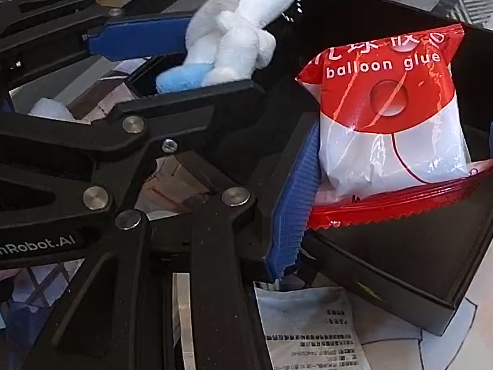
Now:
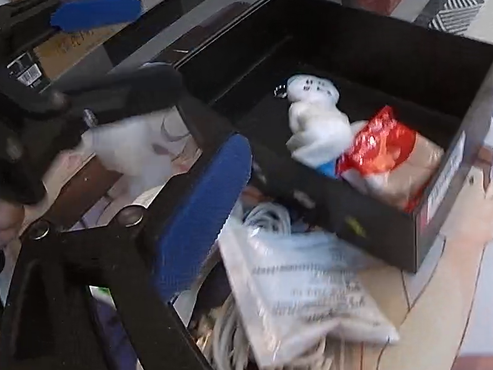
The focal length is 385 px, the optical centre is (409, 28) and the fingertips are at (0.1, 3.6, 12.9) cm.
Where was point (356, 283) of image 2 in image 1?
[354, 357]
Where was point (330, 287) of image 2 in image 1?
[317, 361]
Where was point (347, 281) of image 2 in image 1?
[342, 354]
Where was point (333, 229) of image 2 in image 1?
[339, 282]
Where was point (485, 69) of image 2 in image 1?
out of view
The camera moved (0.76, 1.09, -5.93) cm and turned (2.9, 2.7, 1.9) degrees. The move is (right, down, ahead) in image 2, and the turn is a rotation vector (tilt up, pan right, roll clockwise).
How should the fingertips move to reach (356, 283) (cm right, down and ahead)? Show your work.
In image 1: (354, 357)
Lens distortion: too large to triangulate
Estimated depth ≈ 16.7 cm
Right of the camera ≈ -2.7 cm
Down from the camera ≈ 13.3 cm
From the fingertips = (right, down, depth) - fingertips = (-2.7, 13.3, 16.7) - (0.1, 3.6, 12.9) = (-2.8, 9.7, 3.8) cm
Is that point where the fingertips would close? no
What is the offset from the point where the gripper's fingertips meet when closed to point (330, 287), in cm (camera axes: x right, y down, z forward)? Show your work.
In image 1: (317, 361)
Lens distortion: too large to triangulate
Estimated depth ≈ 14.9 cm
Right of the camera ≈ -3.8 cm
Down from the camera ≈ 12.3 cm
From the fingertips = (right, down, depth) - fingertips = (-3.8, 12.3, 14.9) - (0.1, 3.6, 12.9) = (-3.9, 8.7, 2.0) cm
Is that point where the fingertips would close? no
